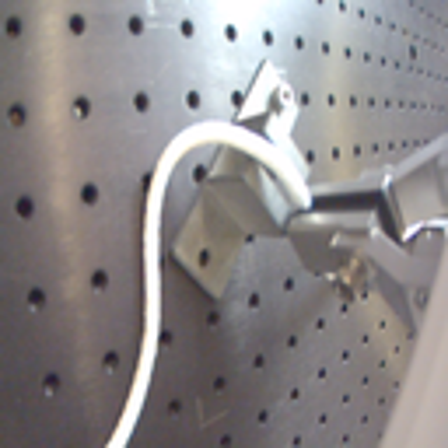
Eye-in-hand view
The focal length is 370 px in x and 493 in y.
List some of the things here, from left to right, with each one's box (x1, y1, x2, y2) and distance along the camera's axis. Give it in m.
white cable: [105, 122, 312, 448]; 0.129 m
silver metal bracket: [172, 63, 308, 298]; 0.149 m

